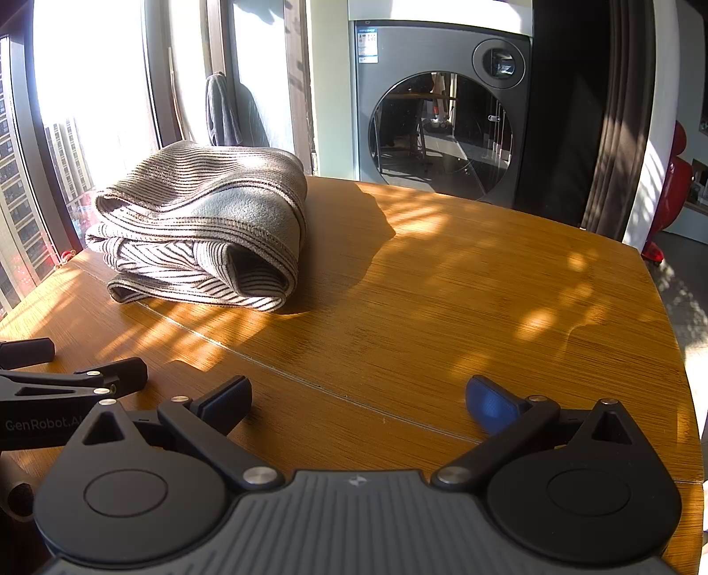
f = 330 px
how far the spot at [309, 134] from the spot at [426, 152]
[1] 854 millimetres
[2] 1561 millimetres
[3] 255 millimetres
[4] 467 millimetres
4

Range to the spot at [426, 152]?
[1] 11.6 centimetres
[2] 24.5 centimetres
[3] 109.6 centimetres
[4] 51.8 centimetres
3

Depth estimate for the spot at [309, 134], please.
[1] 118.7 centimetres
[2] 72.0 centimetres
1

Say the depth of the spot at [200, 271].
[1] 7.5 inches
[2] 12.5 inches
1

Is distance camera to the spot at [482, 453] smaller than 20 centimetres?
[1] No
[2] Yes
2

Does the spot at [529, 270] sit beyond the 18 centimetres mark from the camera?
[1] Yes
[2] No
1

